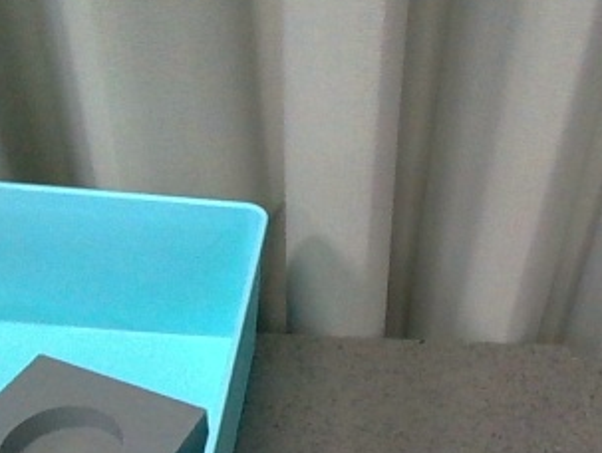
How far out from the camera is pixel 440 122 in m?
0.49

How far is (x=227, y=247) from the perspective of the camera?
488 mm

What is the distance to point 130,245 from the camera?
0.49 m

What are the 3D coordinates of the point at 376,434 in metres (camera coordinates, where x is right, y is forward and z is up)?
(0.044, 0.460, -0.123)

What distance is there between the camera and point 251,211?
47.3 cm

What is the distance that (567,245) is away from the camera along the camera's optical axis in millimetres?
533

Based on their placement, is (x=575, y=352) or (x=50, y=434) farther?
(x=575, y=352)

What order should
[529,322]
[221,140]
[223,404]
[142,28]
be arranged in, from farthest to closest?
1. [529,322]
2. [221,140]
3. [142,28]
4. [223,404]

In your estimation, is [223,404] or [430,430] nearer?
[223,404]

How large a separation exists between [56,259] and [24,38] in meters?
0.13

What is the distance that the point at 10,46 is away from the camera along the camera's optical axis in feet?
1.62

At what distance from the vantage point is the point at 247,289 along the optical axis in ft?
1.34

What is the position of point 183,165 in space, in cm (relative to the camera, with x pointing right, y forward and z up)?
(-6.9, 49.7, 3.5)

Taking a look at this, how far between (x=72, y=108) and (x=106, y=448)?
21.7 cm

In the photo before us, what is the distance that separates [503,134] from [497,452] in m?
0.19

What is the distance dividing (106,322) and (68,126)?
0.405ft

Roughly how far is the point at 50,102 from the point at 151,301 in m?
0.13

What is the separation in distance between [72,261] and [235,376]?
0.17 metres

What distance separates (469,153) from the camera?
49.0cm

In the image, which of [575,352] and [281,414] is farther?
[575,352]

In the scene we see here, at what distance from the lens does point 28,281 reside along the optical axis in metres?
0.51

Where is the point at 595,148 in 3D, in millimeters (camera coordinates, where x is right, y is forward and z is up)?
(188, 497, 51)

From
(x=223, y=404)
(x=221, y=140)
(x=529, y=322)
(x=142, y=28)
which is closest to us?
(x=223, y=404)
